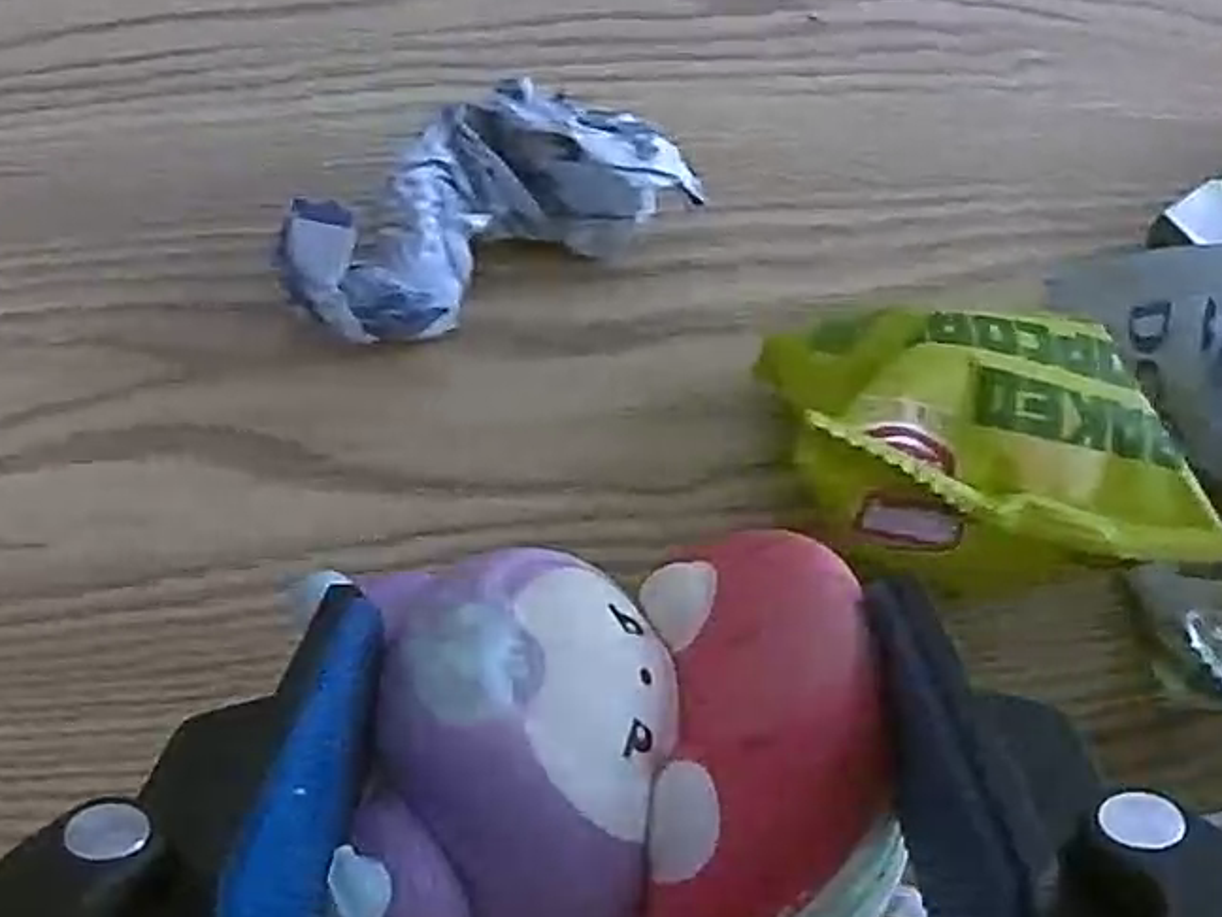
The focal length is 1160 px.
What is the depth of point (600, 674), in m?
0.100
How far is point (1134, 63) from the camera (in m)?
0.356
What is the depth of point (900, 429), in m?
0.174
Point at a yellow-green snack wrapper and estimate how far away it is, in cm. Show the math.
Location: (987, 450)
Edges: (989, 313), (1018, 583)
Size in the image = √((1018 - 989)² + (583 - 313)²) = 272 px
True size ≈ 4.5 cm
Distance = focal length · true size / size in the image = 1160 · 4.5 / 272 = 19.2 cm
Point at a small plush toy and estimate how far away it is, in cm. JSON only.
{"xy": [600, 765], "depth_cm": 9.6}
